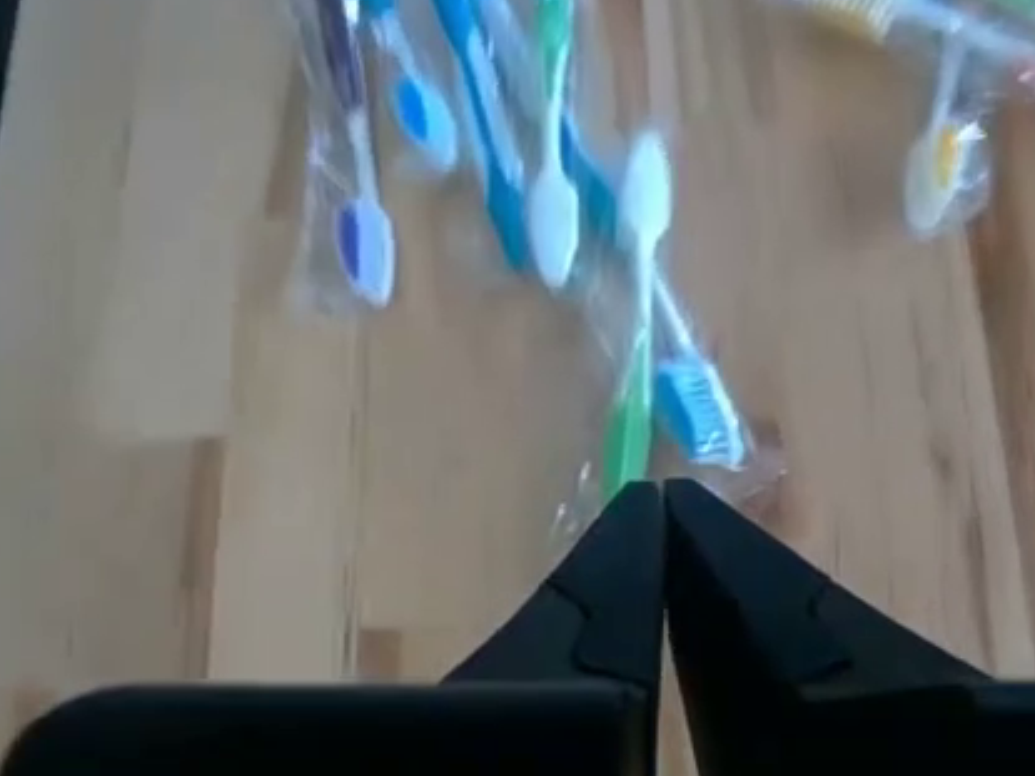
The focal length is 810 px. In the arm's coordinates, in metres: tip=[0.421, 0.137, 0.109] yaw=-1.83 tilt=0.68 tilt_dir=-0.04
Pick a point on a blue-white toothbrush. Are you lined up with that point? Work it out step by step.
Blue-white toothbrush: pixel (425, 121)
Going straight down, the gripper lands at: (708, 563)
Error right in the picture ≈ -0.078 m
Error up in the picture ≈ 0.130 m
Picture right, in the arm's axes = (cos(yaw), sin(yaw)) = (cos(-1.83), sin(-1.83)) = (-0.256, -0.967)
Picture up, in the arm's axes = (-sin(yaw), cos(yaw)) = (0.967, -0.256)
Move = error right × picture right + error up × picture up = -0.078 × (-0.256, -0.967) + 0.130 × (0.967, -0.256) = (0.146, 0.042) m
Goal = tip + move = (0.421, 0.137) + (0.146, 0.042) = (0.567, 0.179) m
Distance to move = √(0.146² + 0.042²) = 0.152 m
Lined up (within 0.02 m)? 0.152 ≥ 0.02, so no
